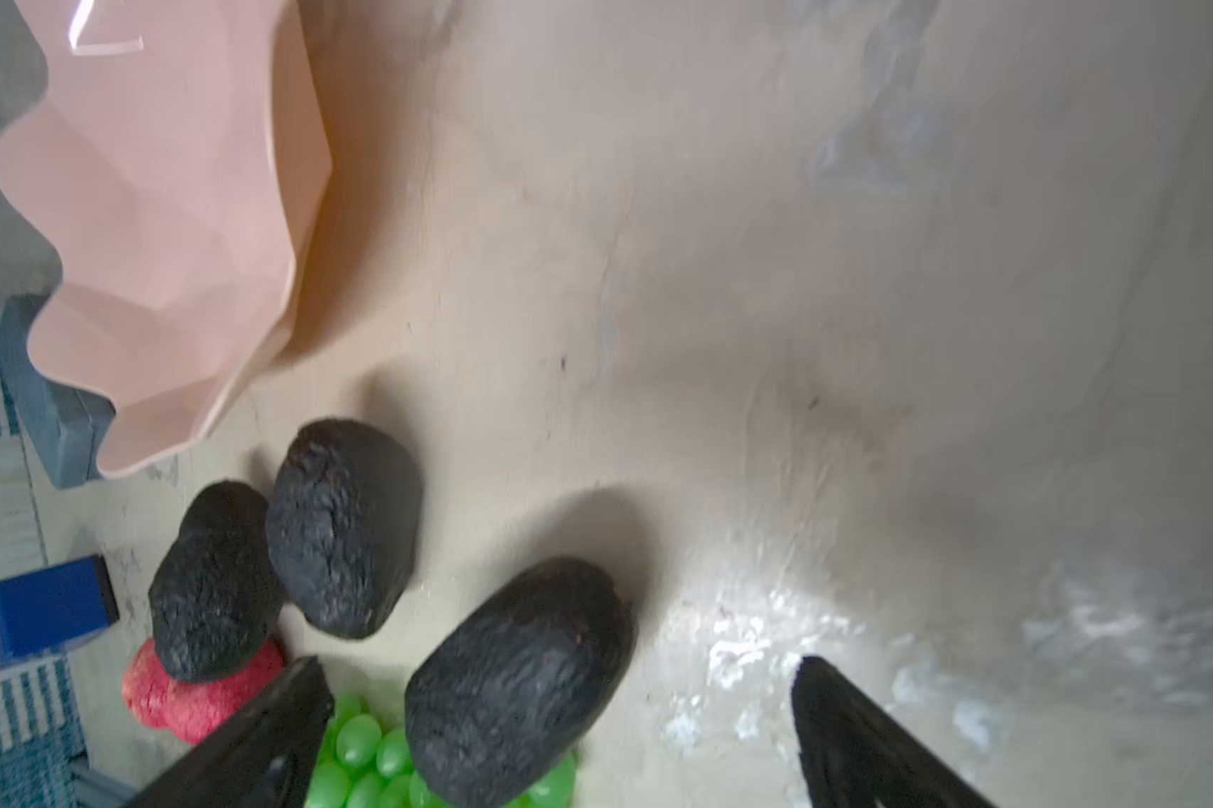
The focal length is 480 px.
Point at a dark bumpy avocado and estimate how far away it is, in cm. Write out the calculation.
Pixel: (513, 686)
Edge pixels: (424, 778), (614, 588)
Size in the image = sqrt((614 - 424)^2 + (778 - 588)^2) = 269 px
Actual size ≈ 8.1 cm
Depth = focal length * actual size / size in the image = 480 * 8.1 / 269 = 14.5 cm
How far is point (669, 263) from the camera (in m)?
0.144
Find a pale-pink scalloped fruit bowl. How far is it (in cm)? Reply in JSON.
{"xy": [165, 166], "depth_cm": 27.6}
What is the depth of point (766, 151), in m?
0.128
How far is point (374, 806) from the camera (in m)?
0.195
